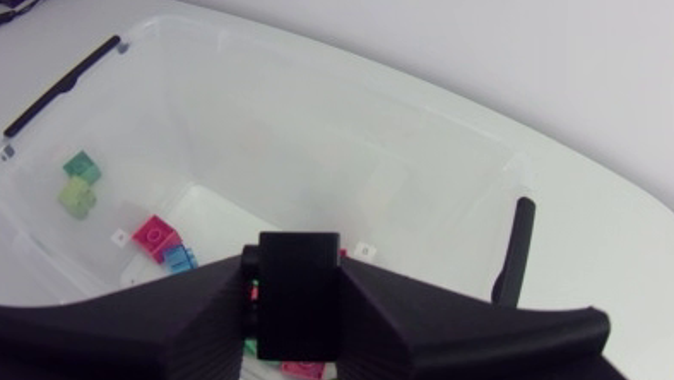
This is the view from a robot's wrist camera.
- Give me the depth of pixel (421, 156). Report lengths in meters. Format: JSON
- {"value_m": 0.235}
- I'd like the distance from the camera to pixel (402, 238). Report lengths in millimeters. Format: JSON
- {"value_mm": 297}
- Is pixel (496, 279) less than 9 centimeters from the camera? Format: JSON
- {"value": false}
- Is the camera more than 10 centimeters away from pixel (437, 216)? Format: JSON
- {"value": true}
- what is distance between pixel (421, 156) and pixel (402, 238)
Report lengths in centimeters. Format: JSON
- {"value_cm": 8.5}
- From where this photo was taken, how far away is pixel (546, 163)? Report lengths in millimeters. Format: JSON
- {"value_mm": 446}
